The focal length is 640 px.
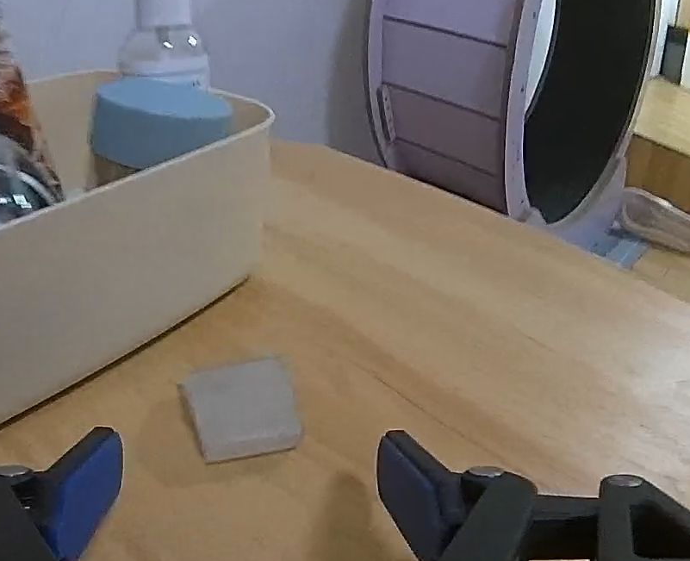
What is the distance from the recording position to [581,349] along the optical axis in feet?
0.828

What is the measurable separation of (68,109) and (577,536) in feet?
0.981

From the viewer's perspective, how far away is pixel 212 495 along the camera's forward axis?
0.175 m

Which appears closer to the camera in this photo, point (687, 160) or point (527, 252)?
point (527, 252)

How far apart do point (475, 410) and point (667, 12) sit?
3155 mm

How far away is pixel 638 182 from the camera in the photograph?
1869 millimetres

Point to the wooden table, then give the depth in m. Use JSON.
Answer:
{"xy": [534, 371], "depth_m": 0.238}

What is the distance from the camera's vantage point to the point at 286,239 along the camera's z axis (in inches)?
12.12

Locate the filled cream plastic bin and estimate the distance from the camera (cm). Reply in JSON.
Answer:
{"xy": [26, 285], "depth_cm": 16.4}

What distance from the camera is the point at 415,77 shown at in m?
1.002

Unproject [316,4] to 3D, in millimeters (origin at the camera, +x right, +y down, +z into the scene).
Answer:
(-39, -485, 1061)

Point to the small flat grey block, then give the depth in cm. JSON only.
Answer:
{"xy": [243, 408], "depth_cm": 19.8}

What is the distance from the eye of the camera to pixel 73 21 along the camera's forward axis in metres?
0.750

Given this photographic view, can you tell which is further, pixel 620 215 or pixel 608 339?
pixel 620 215

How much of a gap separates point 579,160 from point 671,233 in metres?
0.341

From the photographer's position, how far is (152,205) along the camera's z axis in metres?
0.195

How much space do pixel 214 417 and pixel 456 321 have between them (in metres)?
0.112

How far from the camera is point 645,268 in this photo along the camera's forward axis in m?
1.444

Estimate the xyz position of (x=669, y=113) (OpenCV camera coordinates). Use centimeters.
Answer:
(123.9, -61.7, 214.4)

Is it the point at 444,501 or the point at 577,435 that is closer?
the point at 444,501
